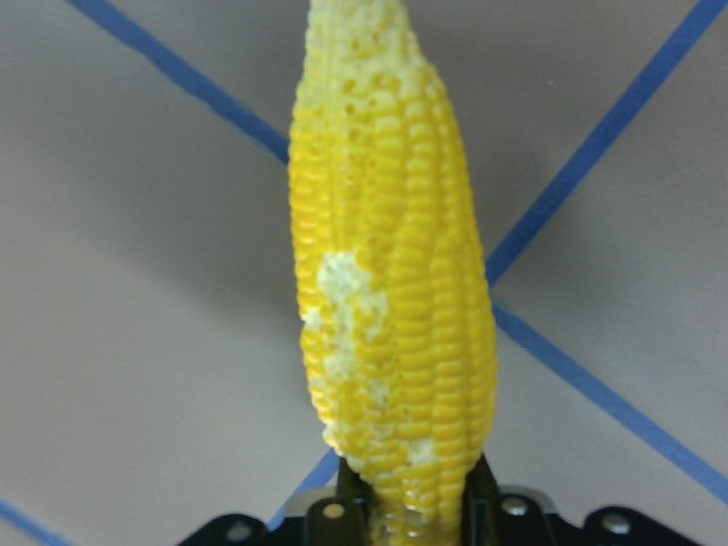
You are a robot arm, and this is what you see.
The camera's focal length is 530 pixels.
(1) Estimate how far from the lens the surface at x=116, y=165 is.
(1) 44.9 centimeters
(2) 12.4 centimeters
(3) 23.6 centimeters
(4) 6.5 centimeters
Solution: (3)
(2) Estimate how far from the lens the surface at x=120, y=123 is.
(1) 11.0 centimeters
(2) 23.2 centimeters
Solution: (2)
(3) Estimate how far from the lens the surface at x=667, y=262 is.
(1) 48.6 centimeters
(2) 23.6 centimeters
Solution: (2)
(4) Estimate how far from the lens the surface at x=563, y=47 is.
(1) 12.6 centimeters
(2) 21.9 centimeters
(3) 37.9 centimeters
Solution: (2)
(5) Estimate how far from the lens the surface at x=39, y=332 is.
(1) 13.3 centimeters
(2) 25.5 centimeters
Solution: (2)
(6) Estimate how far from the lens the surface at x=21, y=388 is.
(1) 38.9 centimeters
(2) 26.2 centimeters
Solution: (2)
